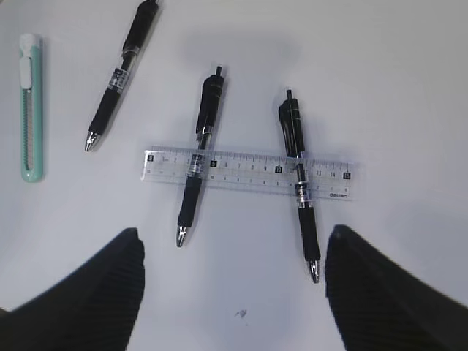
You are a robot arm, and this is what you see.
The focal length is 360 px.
Straight-line range from the fingertips to the green knife at <31, 105>: 257 millimetres.
The ruler at <249, 173> lies ahead of the gripper tips, along the gripper axis, by 143 millimetres.
With the gripper as reference, the ruler at <249, 173> sits to the right.
